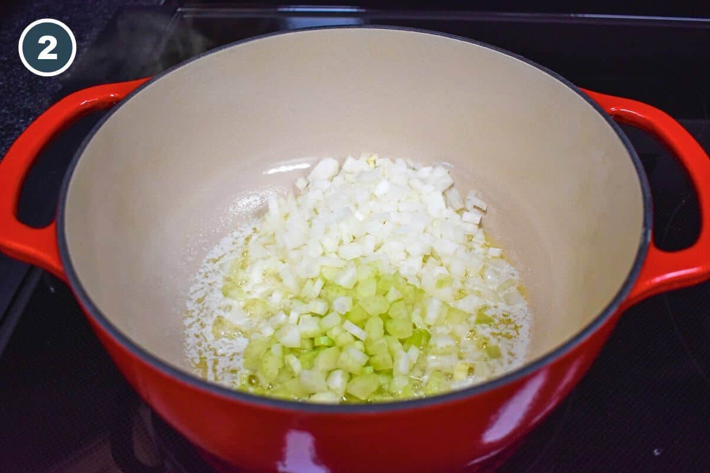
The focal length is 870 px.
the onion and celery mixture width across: 18.6 centimetres
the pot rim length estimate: 23.6 centimetres
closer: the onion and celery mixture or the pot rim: the pot rim
